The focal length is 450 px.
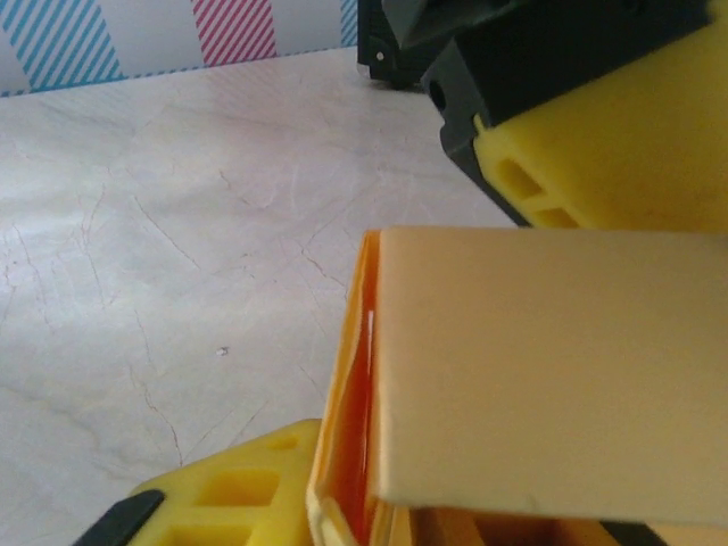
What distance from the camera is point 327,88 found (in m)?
0.41

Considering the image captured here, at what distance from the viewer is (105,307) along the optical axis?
0.639 feet

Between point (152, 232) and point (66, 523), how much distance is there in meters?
0.15

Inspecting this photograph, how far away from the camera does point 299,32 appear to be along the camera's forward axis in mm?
537

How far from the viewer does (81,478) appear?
13.8 cm

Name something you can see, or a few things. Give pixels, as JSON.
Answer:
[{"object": "box wall", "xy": [342, 388]}]

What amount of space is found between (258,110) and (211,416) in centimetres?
28.3

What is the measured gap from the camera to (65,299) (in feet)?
0.65

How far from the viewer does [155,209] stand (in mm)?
254

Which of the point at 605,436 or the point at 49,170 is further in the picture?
the point at 49,170

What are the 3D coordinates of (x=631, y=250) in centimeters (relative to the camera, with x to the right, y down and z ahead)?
(3.8, -0.3, 6.2)

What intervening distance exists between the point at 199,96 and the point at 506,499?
1.398 feet

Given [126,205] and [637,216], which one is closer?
[637,216]

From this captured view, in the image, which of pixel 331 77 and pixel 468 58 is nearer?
pixel 468 58

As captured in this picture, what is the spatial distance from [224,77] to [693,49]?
1.404ft

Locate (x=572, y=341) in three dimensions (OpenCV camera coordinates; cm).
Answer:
(2.5, 0.8, 5.1)

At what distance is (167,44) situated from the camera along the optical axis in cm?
48.0

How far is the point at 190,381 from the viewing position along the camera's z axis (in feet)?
0.54
